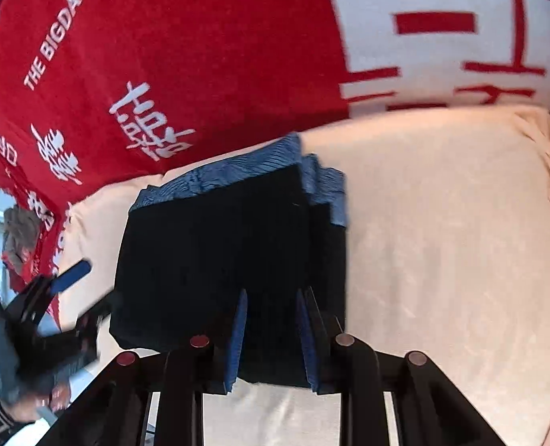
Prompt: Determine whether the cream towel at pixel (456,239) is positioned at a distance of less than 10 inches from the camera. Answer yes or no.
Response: yes

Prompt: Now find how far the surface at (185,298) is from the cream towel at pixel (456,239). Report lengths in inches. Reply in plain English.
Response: Measured in 3D, the distance from the cream towel at pixel (456,239) to the surface at (185,298) is 9.5 inches.

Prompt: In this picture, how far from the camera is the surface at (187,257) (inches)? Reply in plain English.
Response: The distance between the lens and the surface at (187,257) is 8.4 inches.

